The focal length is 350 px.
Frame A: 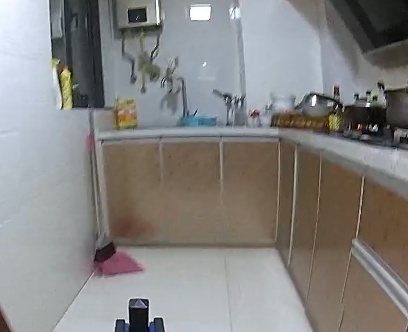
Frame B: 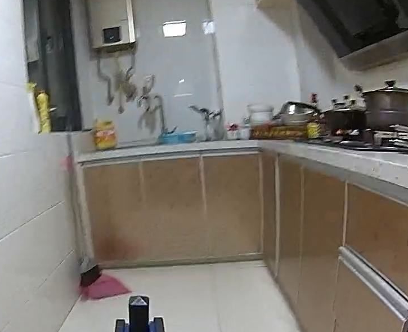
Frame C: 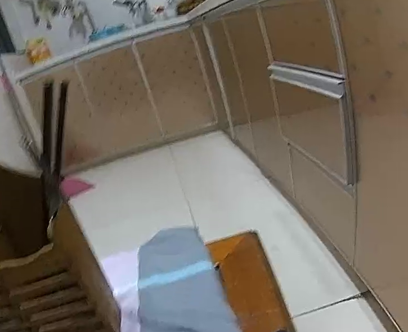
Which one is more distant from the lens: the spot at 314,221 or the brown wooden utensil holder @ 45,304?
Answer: The spot at 314,221.
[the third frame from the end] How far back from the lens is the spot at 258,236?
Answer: It's 2.25 m away.
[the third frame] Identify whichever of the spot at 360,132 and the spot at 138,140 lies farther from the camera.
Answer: It would be the spot at 138,140.
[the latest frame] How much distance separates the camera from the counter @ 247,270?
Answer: Depth: 0.35 m.
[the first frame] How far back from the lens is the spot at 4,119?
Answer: That's 1.06 m.
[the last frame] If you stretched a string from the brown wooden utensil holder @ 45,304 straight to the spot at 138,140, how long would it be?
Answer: 2.04 m
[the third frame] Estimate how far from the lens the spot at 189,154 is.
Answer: The camera is 2.03 m from the spot at 189,154.
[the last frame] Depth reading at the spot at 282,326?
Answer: Approximately 0.27 m.
